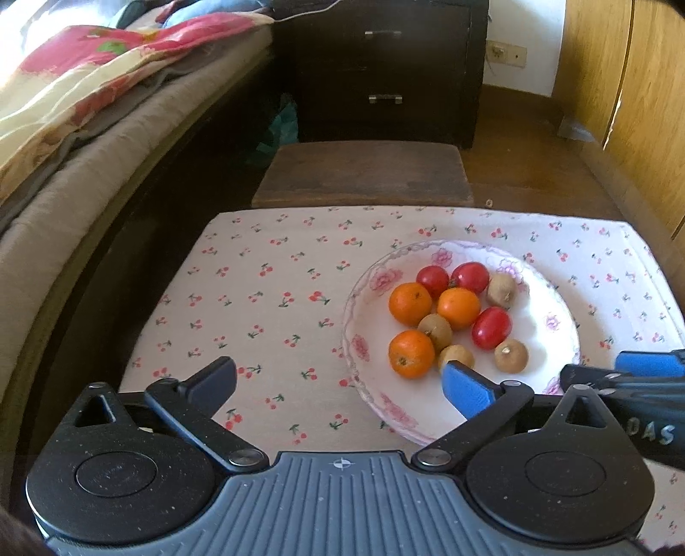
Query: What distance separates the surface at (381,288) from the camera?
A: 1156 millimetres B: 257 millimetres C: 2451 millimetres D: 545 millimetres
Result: B: 257 millimetres
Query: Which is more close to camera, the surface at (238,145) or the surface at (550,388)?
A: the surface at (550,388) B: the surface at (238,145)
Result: A: the surface at (550,388)
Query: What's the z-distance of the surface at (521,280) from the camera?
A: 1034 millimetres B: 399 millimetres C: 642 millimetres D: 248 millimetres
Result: D: 248 millimetres
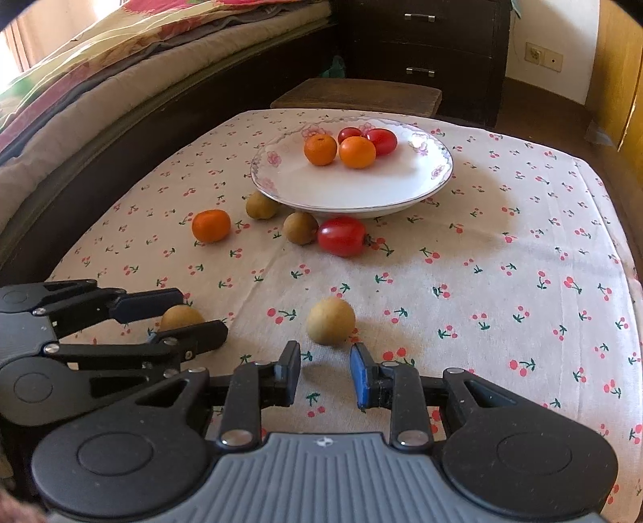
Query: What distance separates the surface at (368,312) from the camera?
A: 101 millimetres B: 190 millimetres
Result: B: 190 millimetres
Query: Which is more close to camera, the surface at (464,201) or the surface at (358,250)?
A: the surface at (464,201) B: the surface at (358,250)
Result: B: the surface at (358,250)
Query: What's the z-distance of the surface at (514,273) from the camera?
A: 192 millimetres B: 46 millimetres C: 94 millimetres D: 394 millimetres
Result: A: 192 millimetres
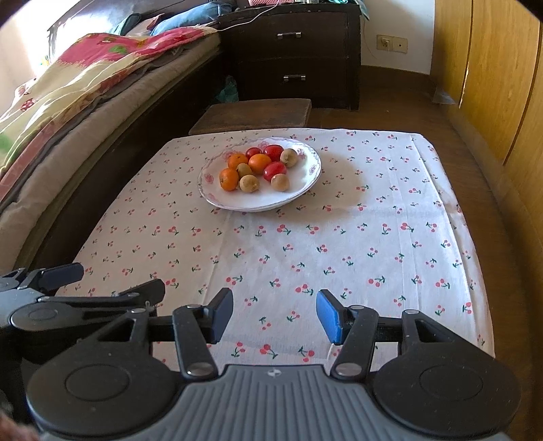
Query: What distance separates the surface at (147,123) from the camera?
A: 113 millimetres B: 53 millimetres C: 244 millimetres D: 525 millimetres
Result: D: 525 millimetres
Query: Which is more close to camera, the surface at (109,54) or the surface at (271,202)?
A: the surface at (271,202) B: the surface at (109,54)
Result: A: the surface at (271,202)
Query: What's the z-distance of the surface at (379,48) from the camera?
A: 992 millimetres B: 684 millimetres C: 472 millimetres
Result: A: 992 millimetres
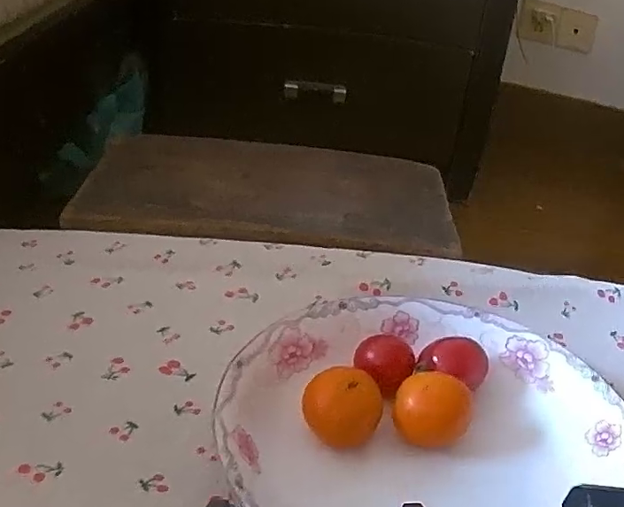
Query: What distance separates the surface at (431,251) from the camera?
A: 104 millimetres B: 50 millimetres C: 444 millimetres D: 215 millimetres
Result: C: 444 millimetres
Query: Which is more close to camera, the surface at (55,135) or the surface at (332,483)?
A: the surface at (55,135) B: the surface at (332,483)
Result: B: the surface at (332,483)
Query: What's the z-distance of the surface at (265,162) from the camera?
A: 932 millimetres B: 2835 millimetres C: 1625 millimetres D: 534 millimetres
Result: D: 534 millimetres
